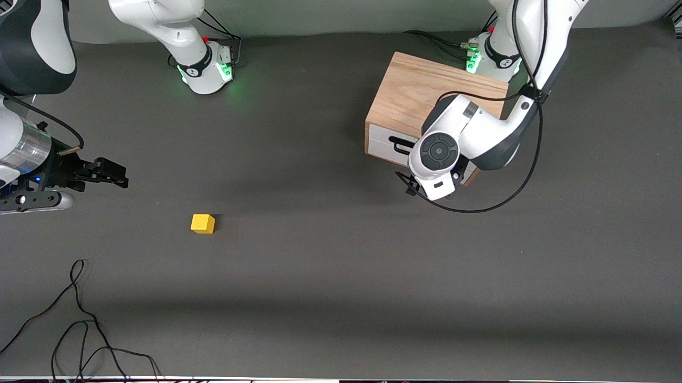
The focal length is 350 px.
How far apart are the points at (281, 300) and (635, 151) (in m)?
1.209
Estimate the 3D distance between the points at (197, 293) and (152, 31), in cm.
76.9
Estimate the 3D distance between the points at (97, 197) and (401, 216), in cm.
99.3
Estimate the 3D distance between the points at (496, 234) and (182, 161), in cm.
103.5
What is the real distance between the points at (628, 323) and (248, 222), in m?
1.109
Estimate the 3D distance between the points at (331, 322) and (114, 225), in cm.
75.1
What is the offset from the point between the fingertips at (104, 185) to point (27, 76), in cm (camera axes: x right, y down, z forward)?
8.7, -13.4, -26.8
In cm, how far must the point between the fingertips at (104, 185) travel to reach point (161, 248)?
41.1
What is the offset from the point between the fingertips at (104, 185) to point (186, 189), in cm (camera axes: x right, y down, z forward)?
-2.2, 0.3, 42.8
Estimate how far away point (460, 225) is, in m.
1.053
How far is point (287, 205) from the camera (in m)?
1.109
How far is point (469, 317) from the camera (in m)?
0.966
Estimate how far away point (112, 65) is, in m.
1.343
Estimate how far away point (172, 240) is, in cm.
107.3
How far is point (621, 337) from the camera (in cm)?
92.9
